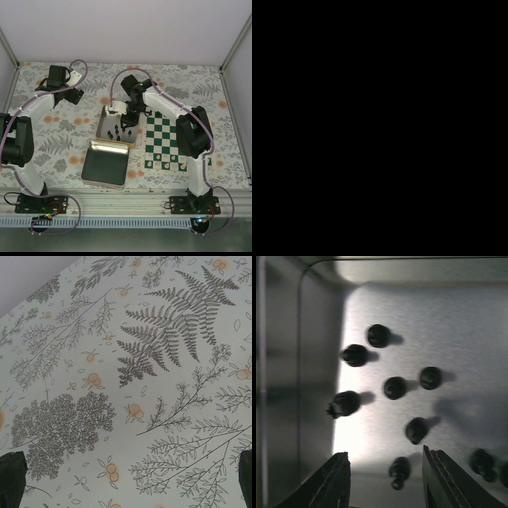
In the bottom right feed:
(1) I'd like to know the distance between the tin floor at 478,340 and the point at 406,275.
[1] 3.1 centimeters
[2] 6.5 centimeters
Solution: [2] 6.5 centimeters
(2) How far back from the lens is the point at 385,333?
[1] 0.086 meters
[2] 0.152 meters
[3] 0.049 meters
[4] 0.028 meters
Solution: [2] 0.152 meters
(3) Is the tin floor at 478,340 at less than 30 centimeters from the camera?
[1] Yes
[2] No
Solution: [1] Yes
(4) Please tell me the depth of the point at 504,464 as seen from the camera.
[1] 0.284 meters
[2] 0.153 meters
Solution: [2] 0.153 meters
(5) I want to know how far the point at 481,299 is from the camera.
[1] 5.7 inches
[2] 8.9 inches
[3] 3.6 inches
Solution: [1] 5.7 inches
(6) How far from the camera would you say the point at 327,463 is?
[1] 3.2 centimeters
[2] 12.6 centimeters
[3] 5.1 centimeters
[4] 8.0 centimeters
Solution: [4] 8.0 centimeters
